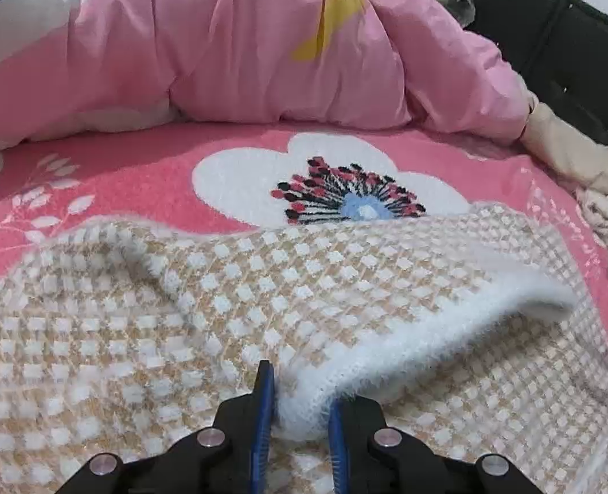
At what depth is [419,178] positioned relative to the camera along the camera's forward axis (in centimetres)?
33.4

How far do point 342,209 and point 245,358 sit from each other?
0.169m

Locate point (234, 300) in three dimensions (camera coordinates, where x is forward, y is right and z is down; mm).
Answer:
(142, -28, 22)

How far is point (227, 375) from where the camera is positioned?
0.121m

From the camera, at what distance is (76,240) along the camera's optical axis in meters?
0.151

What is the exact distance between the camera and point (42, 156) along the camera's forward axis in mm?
234

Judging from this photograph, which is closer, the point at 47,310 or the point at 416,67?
the point at 47,310

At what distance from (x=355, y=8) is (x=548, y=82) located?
73.5 centimetres

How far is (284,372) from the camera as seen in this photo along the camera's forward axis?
0.372 ft

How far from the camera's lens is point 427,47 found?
0.328 m

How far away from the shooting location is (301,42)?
275 mm

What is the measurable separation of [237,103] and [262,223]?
0.137m

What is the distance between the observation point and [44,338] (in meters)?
0.108

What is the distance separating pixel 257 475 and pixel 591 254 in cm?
49.0

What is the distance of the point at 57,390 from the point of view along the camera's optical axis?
0.310 ft

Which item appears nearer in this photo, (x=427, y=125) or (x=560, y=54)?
(x=427, y=125)

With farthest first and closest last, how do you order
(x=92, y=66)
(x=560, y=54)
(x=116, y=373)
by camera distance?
(x=560, y=54) > (x=92, y=66) > (x=116, y=373)

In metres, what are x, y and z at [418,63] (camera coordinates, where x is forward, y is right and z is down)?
(0.347, 0.127, -0.210)

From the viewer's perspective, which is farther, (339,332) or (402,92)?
(402,92)

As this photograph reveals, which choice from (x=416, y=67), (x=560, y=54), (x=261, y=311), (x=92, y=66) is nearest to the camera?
(x=261, y=311)

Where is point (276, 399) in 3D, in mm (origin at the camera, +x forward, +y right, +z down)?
(106, -9, 49)

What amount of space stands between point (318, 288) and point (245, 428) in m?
0.084

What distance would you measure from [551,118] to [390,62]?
34.7cm
